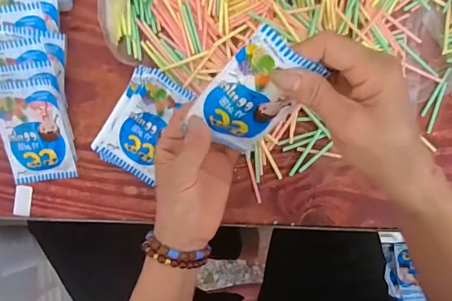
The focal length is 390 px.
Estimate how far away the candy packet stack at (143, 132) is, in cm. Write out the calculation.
Edge pixels: (169, 77), (119, 168)
Actual span ≈ 11.1 cm
Apparent span = sqrt((169 - 119)^2 + (168 - 77)^2) = 104 px
Distance = focal length * actual span / apparent span = 390 * 11.1 / 104 = 41.6 cm
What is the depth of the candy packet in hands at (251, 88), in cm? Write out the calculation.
Edge pixels: (294, 50), (212, 140)
Actual span ≈ 9.1 cm
Apparent span = sqrt((294 - 212)^2 + (140 - 50)^2) = 122 px
Distance = focal length * actual span / apparent span = 390 * 9.1 / 122 = 29.1 cm
